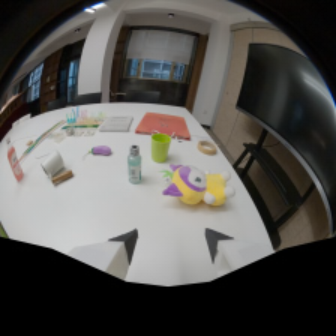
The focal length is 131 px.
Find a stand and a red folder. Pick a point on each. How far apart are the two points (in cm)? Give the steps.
Stand: at (273, 174), depth ≈ 78.8 cm
Red folder: at (162, 125), depth ≈ 75.6 cm
Offset across the image ≈ 92.6 cm
Depth offset = 78.8 − 75.6 = 3.2 cm
Straight-line distance = √(offset across the image² + depth offset²) = √(92.6² + 3.2²) = 92.7 cm
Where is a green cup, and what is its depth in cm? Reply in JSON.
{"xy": [161, 147], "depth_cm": 44.8}
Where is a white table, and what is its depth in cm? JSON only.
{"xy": [98, 203], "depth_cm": 31.6}
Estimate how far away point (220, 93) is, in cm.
231.2
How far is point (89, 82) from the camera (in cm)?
196.4
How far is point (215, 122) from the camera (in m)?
2.702
